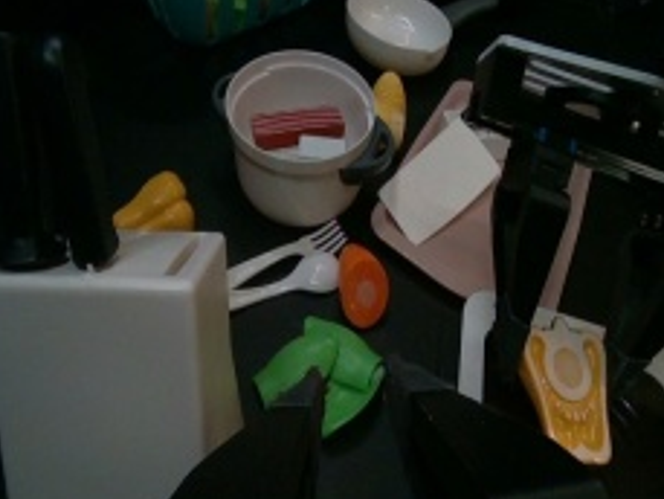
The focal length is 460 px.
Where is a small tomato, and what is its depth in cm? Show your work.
Position in the image: (360, 288)
Edges: (340, 287), (389, 287)
Span in the image = 389 - 340 = 49 px
True span ≈ 3.1 cm
Distance = focal length · true span / span in the image = 460 · 3.1 / 49 = 29.1 cm
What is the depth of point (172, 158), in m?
0.35
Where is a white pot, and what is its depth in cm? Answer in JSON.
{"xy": [297, 187], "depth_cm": 29.8}
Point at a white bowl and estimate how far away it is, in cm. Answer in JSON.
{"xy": [401, 21], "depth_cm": 45.0}
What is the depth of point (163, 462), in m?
0.15
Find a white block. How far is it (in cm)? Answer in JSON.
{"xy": [105, 375], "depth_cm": 13.8}
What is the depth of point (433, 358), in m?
0.28
